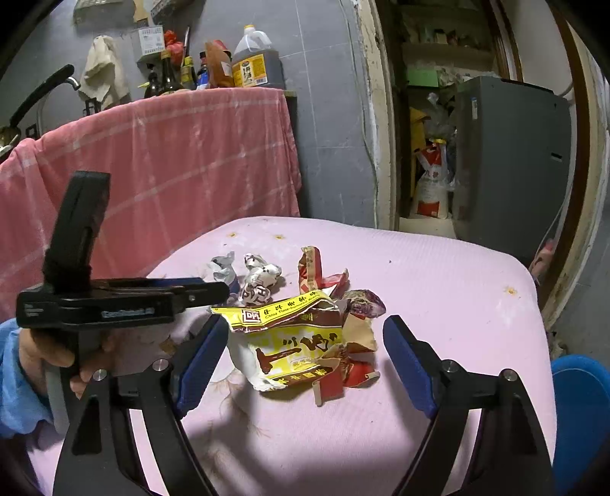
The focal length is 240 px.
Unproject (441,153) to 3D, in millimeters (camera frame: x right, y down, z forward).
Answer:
(870, -630, 1180)

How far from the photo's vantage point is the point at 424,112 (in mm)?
1140

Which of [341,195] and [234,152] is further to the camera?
[341,195]

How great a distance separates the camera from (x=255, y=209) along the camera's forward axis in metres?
0.502

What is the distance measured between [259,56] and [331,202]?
1.590ft

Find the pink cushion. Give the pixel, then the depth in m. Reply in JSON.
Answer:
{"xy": [439, 267], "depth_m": 0.208}

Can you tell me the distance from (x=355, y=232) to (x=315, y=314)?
0.198 m

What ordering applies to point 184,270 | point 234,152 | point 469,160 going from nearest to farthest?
1. point 184,270
2. point 234,152
3. point 469,160

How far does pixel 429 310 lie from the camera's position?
0.547 ft

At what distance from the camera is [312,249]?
0.661ft

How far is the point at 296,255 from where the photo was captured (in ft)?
0.884

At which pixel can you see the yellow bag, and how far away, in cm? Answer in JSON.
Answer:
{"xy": [290, 343], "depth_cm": 11.7}

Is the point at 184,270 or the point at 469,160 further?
the point at 469,160

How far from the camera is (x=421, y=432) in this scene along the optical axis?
87 millimetres

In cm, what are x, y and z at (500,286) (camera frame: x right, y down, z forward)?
(18.7, 3.0, 16.1)

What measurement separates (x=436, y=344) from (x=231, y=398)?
0.466 feet

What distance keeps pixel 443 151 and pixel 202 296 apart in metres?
1.551

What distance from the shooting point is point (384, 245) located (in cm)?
26.1

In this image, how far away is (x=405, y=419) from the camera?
0.321 feet
